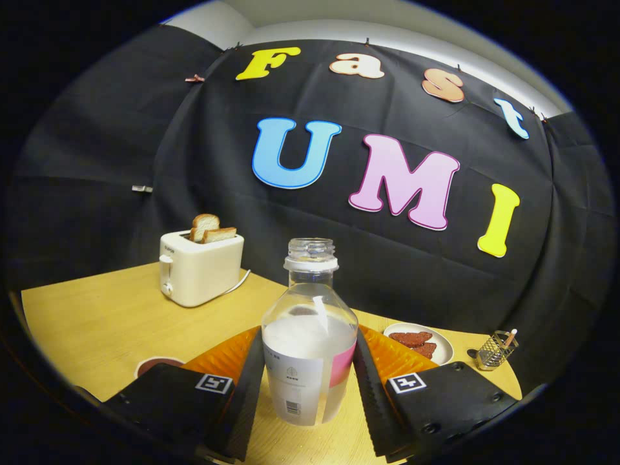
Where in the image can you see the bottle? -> <309, 336>
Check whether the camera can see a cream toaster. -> Yes
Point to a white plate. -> <440, 349>
